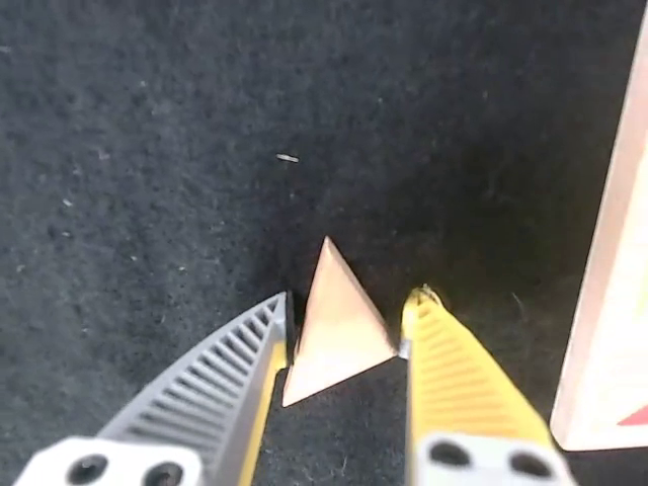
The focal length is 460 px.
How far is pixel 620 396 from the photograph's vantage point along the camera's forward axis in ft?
0.41

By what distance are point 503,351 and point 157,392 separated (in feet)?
0.28

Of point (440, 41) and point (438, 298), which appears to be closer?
point (440, 41)

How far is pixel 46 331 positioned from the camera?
0.373 feet

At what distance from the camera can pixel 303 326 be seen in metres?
0.11

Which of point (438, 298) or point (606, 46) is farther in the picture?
point (438, 298)

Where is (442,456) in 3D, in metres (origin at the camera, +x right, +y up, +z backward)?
(0.021, -0.035, -0.074)

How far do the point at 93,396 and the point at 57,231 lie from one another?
0.05 meters

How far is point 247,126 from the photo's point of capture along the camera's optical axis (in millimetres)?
93

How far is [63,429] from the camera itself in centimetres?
12.8

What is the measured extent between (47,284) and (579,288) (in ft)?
0.41

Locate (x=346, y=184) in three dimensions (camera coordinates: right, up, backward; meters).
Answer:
(0.007, 0.011, -0.099)

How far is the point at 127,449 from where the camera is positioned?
7.2cm

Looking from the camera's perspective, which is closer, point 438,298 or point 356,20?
point 356,20

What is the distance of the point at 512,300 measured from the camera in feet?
0.37

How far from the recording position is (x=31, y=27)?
0.09 m

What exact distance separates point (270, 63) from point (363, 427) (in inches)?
3.92

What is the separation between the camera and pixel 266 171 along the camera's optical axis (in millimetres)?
97

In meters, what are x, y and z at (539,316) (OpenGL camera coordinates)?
(0.056, -0.020, -0.115)

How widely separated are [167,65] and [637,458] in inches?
6.72

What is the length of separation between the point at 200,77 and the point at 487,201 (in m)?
0.07
